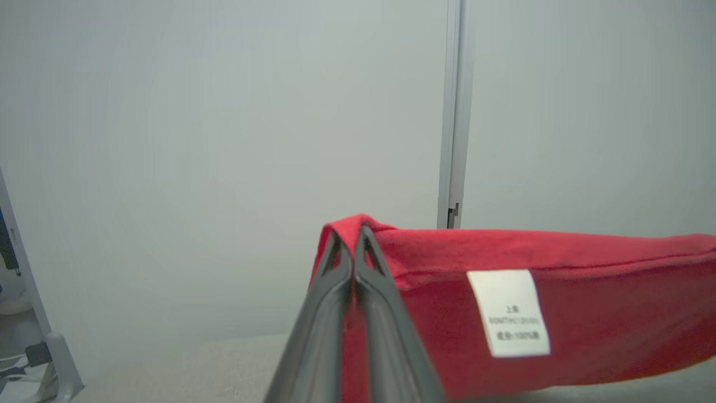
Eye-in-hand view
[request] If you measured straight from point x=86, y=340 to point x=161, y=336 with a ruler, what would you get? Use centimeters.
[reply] 18.7 cm.
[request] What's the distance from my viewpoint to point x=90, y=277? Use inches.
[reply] 23.9 in.
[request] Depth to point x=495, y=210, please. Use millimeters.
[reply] 725 mm.
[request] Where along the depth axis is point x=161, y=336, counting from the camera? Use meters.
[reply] 0.664 m.
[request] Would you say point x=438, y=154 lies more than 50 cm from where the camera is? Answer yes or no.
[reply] Yes.
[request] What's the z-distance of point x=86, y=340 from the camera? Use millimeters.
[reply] 643 mm.
